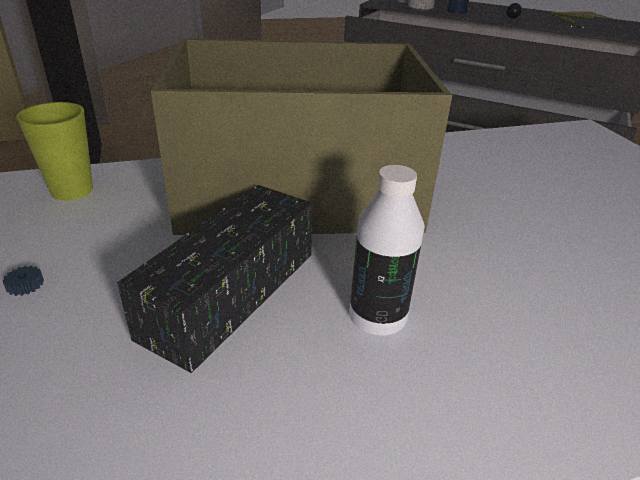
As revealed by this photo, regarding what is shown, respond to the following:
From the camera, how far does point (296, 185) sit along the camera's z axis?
1.860 feet

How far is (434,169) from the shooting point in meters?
0.57

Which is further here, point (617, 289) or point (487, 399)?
point (617, 289)

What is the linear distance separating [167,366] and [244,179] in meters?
0.22

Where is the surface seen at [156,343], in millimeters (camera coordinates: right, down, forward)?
(-139, 88, 434)

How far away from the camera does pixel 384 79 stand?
2.299ft

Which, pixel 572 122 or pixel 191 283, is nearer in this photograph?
pixel 191 283

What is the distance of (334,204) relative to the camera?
585 millimetres

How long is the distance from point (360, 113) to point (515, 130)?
479 millimetres

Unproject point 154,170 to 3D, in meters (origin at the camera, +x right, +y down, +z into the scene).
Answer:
(-0.234, -0.098, 0.720)

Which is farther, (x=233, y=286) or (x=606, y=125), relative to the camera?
(x=606, y=125)

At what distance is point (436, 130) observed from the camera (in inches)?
21.29

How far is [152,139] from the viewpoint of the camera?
8.110 feet

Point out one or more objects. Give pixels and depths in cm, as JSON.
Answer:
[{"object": "gear", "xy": [23, 280], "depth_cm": 50.1}, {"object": "cup", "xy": [59, 147], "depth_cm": 59.9}]

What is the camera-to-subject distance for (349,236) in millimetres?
605

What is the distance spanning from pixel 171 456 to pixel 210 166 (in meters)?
0.29

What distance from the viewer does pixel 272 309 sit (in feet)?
1.63

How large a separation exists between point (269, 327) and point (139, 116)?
8.234 ft
